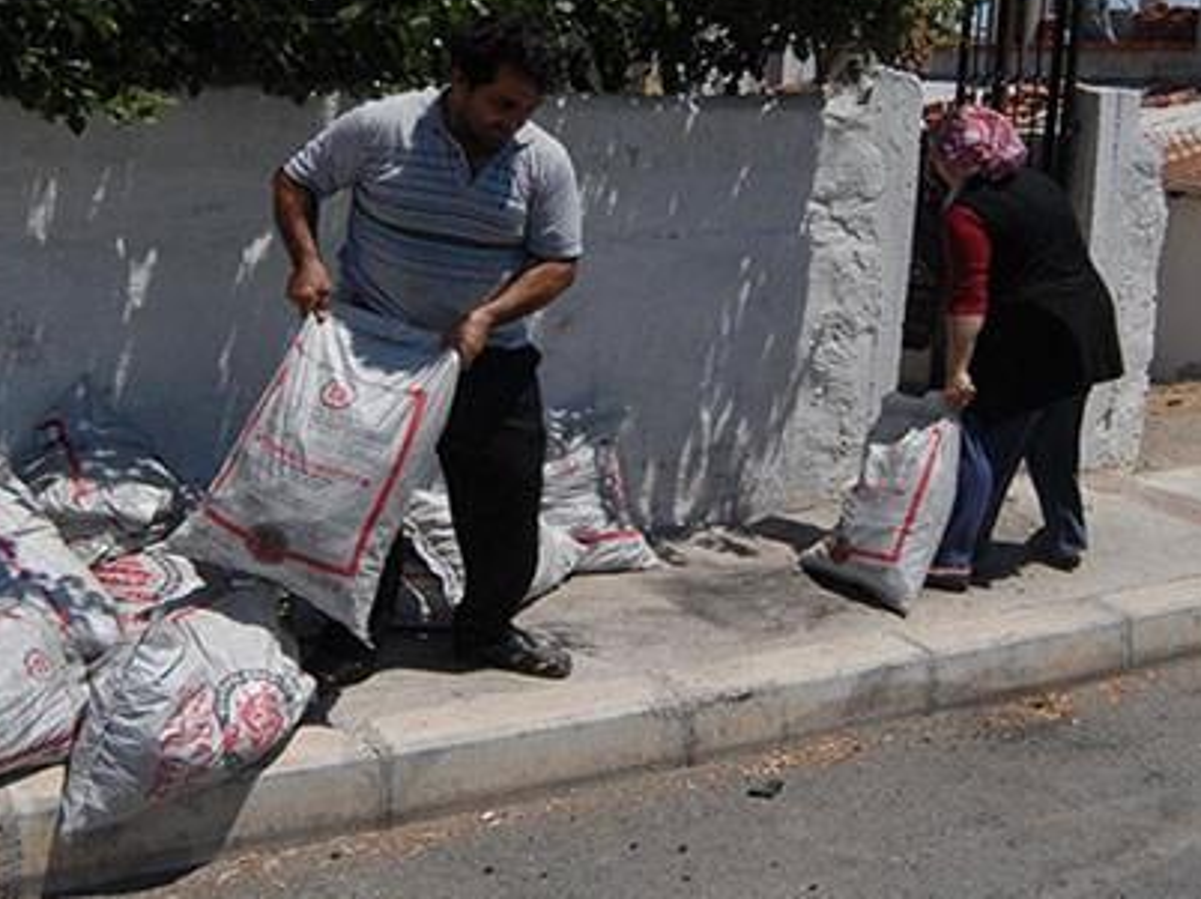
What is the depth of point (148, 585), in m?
3.936
